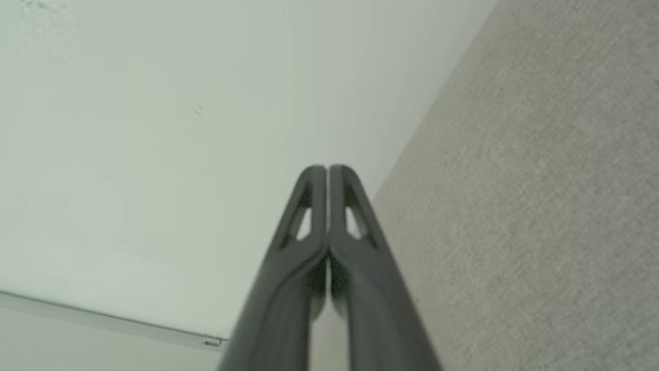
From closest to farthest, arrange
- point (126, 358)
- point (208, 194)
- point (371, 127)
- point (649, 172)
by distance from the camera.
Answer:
point (649, 172), point (371, 127), point (208, 194), point (126, 358)

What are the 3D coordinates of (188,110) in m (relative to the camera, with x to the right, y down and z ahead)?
(-0.221, -0.118, 0.717)

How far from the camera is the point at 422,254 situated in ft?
1.221

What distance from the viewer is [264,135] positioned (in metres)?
0.739

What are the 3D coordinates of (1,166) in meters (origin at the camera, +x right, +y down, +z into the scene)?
(-0.596, -0.034, 0.821)

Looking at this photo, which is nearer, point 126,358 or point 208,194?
point 208,194

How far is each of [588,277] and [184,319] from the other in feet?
3.365

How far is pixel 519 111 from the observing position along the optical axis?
0.296 meters

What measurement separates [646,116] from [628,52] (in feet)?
0.128

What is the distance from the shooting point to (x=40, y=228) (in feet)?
3.027

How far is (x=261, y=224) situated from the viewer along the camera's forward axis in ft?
2.854

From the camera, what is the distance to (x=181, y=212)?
0.866m

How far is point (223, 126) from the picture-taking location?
732 millimetres

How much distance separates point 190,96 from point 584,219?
0.604 meters

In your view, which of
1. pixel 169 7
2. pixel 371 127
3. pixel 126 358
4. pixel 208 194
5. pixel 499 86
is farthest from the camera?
pixel 126 358

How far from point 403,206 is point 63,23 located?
55.2cm

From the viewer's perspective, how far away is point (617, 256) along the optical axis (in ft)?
0.656

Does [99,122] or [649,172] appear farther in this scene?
[99,122]

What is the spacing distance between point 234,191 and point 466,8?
1.581 feet

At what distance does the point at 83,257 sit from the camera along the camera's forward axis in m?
0.971

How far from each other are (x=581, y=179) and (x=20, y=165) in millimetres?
901

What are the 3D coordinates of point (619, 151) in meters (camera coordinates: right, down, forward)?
(0.132, -0.016, 0.211)

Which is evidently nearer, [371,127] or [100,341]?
[371,127]
